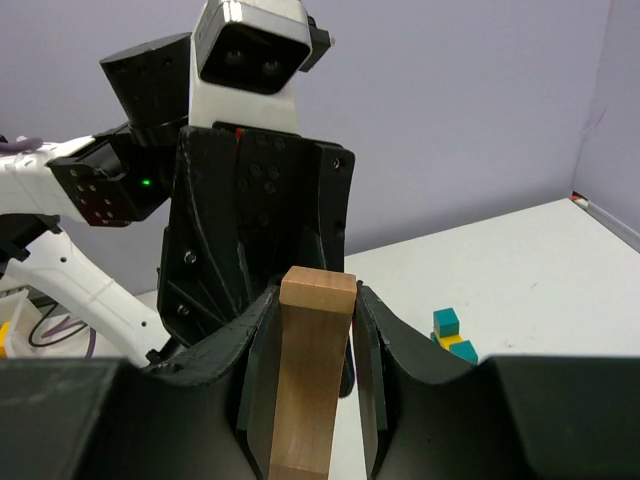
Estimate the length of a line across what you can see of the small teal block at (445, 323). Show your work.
Physical size: about 3.3 cm
Edge pixels: (443, 309), (448, 335)
Size in pixels = sqrt((448 - 443)^2 + (335 - 309)^2) = 26 px
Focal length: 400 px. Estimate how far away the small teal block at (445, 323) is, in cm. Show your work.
Depth = focal length * physical size / size in pixels = 400 * 3.3 / 26 = 50.8 cm
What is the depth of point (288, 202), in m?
0.211
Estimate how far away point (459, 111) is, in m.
0.705
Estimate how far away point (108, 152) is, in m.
0.266
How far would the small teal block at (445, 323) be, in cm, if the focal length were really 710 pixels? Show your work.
Depth = focal length * physical size / size in pixels = 710 * 3.3 / 26 = 90.1 cm
